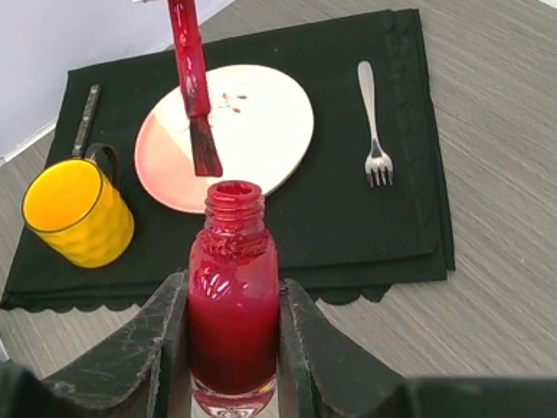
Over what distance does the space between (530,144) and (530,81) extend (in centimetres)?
8.5

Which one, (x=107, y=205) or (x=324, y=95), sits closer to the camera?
(x=107, y=205)

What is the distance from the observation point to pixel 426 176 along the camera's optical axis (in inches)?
22.04

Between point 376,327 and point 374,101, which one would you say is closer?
point 376,327

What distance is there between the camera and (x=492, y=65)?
0.627 metres

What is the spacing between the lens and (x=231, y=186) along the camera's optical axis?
0.118 meters

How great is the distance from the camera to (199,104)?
10.5 cm

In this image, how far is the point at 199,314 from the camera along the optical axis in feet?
0.389

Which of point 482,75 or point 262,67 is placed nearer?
point 482,75

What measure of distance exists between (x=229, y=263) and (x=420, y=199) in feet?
1.495

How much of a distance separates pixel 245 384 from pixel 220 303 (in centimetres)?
2.3

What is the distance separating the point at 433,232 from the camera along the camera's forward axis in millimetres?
523

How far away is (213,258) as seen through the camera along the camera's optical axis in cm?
11.6

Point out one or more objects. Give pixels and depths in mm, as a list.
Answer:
- open red polish bottle [232,348]: 120 mm

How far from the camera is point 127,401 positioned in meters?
0.064

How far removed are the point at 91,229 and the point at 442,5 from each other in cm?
48.8

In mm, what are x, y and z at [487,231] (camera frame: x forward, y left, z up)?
(523, -190, -21)

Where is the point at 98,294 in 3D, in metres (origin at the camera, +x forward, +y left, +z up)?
(0.569, 0.185, -0.088)
